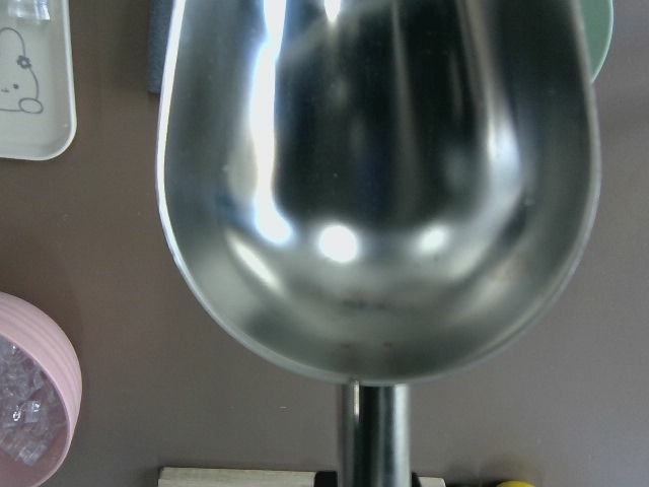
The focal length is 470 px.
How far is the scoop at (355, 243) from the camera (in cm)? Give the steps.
True span ≈ 9.0 cm
Edge pixels: (168, 243), (586, 243)
Apparent span = 586 - 168 = 418 px
Depth = focal length * true span / apparent span = 470 * 9.0 / 418 = 10.1 cm
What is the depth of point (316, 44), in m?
0.10
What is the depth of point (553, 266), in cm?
10.2
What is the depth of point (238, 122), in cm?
9.8
